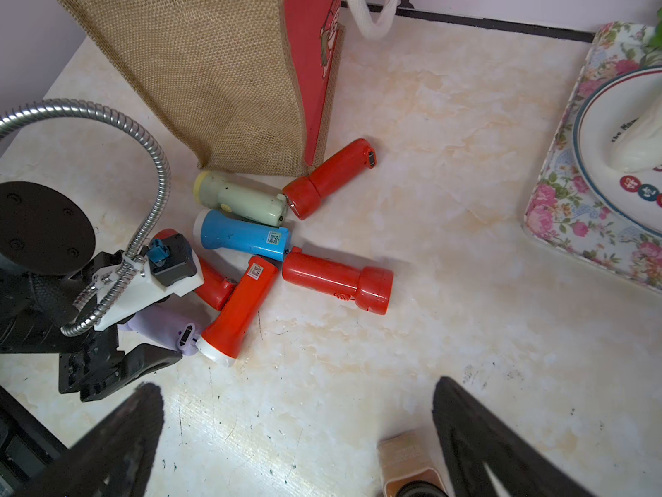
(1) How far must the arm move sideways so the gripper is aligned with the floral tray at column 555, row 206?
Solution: Right by 28.6 cm.
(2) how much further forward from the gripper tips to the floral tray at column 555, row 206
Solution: 23.3 cm.
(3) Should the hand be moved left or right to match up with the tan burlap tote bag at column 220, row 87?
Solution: Left.
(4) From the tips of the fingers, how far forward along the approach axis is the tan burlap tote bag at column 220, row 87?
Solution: 24.3 cm.
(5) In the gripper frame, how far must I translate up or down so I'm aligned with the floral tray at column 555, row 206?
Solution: Down by 2.1 cm.
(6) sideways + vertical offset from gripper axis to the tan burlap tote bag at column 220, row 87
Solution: Left by 7.8 cm / up by 9.0 cm.
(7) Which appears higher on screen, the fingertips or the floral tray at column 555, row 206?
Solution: The floral tray at column 555, row 206.
